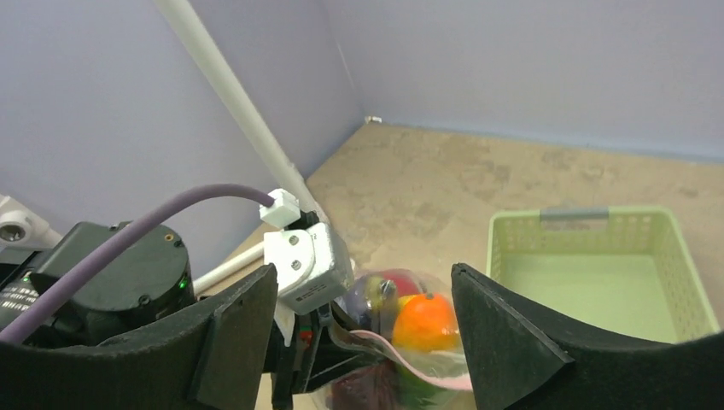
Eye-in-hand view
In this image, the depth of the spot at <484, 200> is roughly 66 cm.
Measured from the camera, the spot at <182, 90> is 67 cm away.
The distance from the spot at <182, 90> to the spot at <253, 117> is 36 cm.
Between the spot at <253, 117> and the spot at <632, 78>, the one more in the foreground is the spot at <253, 117>.
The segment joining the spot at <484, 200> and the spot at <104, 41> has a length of 67 cm.
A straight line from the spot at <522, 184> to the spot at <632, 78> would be 23 cm long.
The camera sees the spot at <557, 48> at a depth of 62 cm.
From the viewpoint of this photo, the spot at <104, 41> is 57 cm away.
